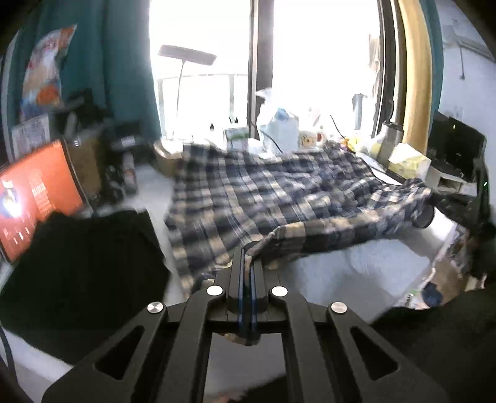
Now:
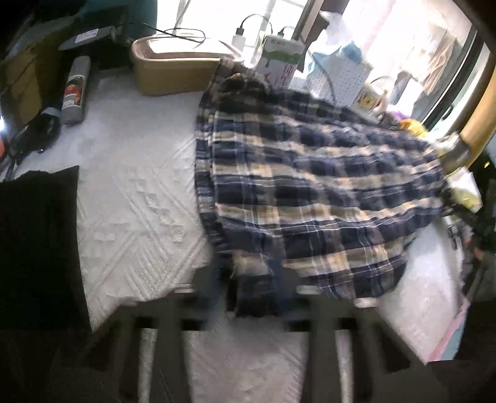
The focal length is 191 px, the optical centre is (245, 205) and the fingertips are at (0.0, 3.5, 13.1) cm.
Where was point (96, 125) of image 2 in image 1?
[145, 193]
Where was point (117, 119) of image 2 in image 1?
[156, 190]
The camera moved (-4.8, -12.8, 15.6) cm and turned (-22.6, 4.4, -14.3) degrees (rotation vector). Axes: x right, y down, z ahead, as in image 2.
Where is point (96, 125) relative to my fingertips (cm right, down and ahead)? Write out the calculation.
In image 1: (145, 193)
Lens distortion: too large to triangulate
Depth ≈ 15.3 cm
Right of the camera ≈ -17.0 cm
Down from the camera ≈ -9.1 cm
From the fingertips = (right, down, depth) − fingertips = (-17.0, -9.1, 15.3) − (0.0, 3.5, 13.1) = (-17.0, -12.6, 2.2) cm
Between the fingers? no
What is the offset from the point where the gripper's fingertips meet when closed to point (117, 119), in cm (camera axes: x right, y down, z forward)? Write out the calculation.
In image 1: (156, 190)
Lens distortion: too large to triangulate
Depth ≈ 16.5 cm
Right of the camera ≈ -14.6 cm
Down from the camera ≈ -9.9 cm
From the fingertips = (right, down, depth) − fingertips = (-14.6, -9.9, 16.5) − (0.0, 3.5, 13.1) = (-14.6, -13.4, 3.4) cm
Between the fingers? no
